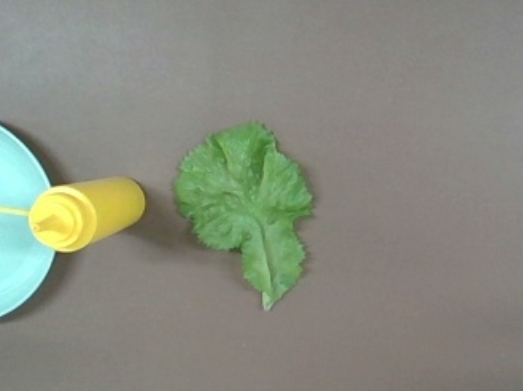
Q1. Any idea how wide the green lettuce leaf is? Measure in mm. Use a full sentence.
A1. The estimated width of the green lettuce leaf is 140 mm.

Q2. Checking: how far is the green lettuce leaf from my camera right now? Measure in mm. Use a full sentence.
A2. The green lettuce leaf sits 563 mm from the camera.

